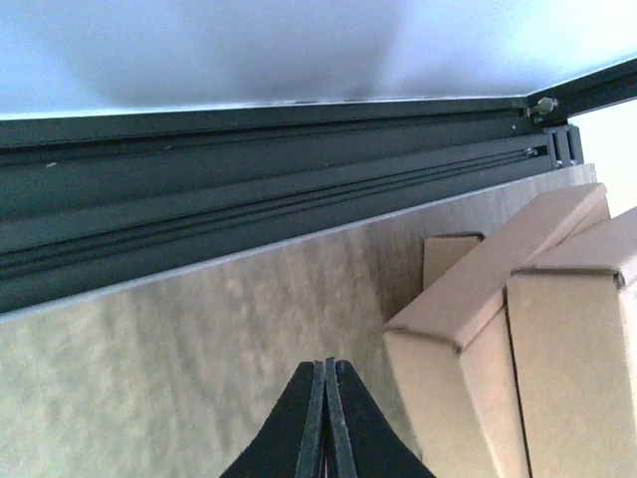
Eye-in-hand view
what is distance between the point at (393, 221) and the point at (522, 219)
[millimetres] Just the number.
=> 59
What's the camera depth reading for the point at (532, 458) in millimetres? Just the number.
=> 127
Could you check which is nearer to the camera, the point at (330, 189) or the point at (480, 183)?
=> point at (330, 189)
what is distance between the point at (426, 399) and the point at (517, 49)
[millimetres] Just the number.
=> 201
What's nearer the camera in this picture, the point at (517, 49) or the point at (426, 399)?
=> point at (426, 399)
